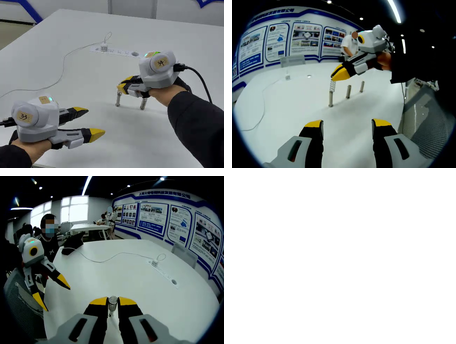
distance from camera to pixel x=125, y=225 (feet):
10.2
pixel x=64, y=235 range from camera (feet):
6.6
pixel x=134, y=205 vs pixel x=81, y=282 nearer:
pixel x=81, y=282
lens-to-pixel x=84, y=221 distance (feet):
12.0
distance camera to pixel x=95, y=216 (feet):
12.2
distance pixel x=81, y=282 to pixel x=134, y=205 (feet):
10.6
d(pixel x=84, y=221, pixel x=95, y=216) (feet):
2.2
